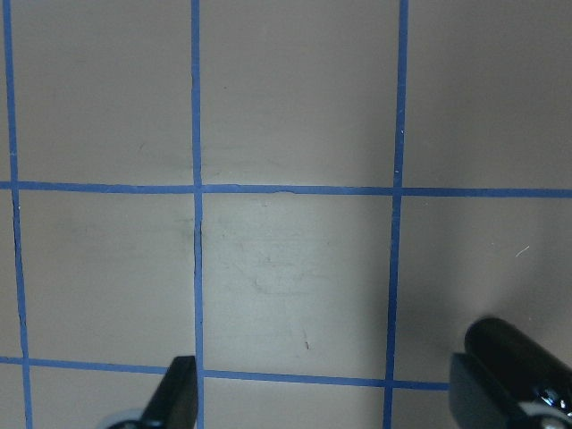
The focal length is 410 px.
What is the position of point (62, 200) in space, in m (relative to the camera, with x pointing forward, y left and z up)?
(0.526, 0.290, 0.017)

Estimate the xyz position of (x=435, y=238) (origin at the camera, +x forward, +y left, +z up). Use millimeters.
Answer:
(489, -172, -29)

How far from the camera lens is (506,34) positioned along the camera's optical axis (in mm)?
458

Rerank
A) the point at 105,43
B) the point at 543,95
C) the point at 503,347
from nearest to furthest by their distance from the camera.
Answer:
1. the point at 503,347
2. the point at 543,95
3. the point at 105,43

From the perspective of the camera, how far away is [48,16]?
502 millimetres

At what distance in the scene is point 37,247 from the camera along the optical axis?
1.758 ft

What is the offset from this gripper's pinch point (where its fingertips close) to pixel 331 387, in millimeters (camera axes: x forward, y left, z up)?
(360, -40, -160)

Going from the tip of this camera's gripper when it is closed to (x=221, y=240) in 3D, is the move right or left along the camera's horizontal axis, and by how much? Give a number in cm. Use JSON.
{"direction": "left", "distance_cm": 9.7}

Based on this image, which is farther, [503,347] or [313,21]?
[313,21]

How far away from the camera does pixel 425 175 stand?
1.583ft

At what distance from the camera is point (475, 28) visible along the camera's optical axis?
46.0cm

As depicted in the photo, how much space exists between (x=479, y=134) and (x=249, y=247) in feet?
0.983

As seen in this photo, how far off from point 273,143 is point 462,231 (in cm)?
24.6

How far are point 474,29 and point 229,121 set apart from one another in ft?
0.973

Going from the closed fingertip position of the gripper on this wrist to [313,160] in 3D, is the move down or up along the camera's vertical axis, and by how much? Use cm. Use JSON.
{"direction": "up", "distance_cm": 12.2}

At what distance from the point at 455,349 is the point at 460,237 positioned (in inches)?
5.45

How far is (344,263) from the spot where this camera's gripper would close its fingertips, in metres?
0.346

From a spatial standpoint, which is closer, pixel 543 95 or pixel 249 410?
pixel 543 95

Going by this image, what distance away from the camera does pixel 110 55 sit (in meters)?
0.501

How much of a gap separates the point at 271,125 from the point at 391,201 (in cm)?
16.8

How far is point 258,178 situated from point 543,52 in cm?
35.0

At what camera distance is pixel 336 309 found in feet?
1.671

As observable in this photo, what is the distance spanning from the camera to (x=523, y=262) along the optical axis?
1.583 ft

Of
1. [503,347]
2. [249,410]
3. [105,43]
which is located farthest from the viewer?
[249,410]

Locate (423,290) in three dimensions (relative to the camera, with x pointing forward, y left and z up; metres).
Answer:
(0.497, -0.160, -0.093)

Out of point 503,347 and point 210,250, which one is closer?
point 503,347

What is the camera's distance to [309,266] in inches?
19.95
